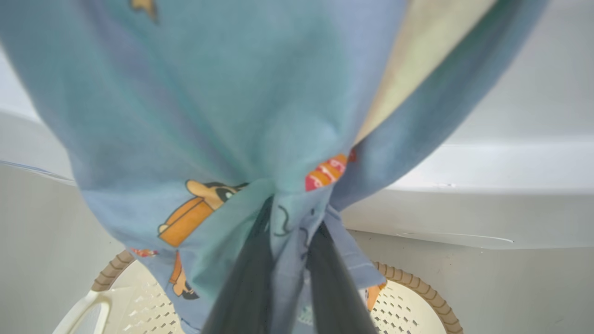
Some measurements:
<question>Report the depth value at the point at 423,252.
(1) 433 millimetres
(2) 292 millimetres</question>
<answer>2</answer>
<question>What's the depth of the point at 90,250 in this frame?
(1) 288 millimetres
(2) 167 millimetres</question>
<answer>1</answer>
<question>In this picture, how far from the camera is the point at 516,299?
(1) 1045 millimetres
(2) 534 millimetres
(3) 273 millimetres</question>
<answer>3</answer>
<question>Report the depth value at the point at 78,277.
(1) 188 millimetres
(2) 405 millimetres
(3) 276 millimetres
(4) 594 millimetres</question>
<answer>3</answer>
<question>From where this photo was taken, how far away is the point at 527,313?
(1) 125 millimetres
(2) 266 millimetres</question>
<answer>2</answer>
